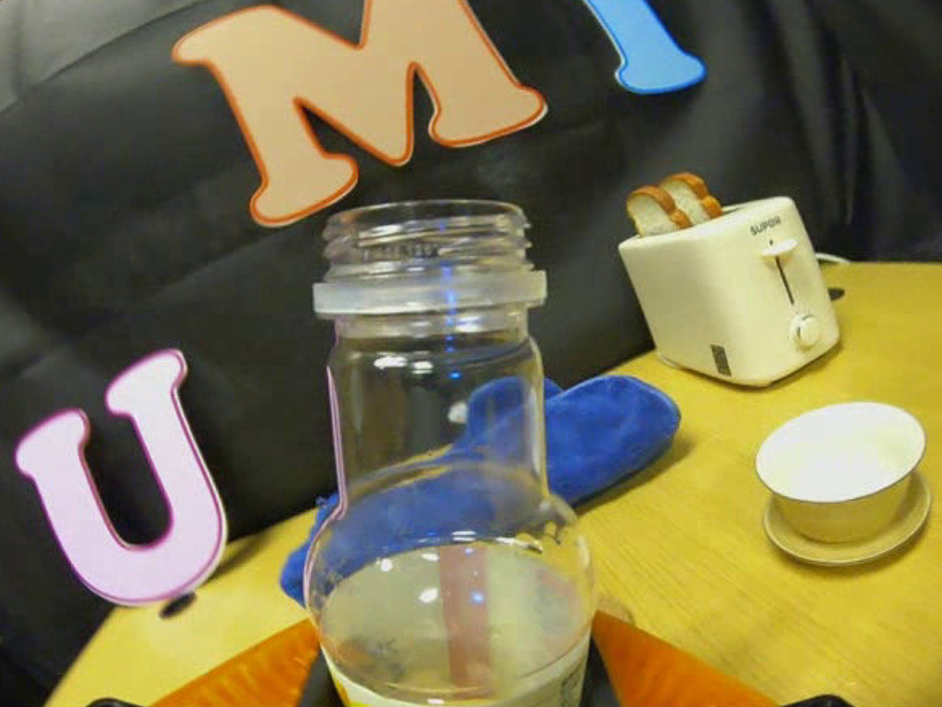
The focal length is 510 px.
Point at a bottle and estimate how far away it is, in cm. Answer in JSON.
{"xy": [446, 577], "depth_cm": 8.7}
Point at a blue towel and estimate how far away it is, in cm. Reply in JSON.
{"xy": [612, 421], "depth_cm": 39.9}
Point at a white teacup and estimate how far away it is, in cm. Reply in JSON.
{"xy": [841, 456], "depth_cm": 23.4}
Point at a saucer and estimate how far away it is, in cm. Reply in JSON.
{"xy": [820, 553], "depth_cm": 19.9}
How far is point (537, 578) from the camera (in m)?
0.091
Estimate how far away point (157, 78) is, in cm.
41.4
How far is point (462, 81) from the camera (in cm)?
48.7
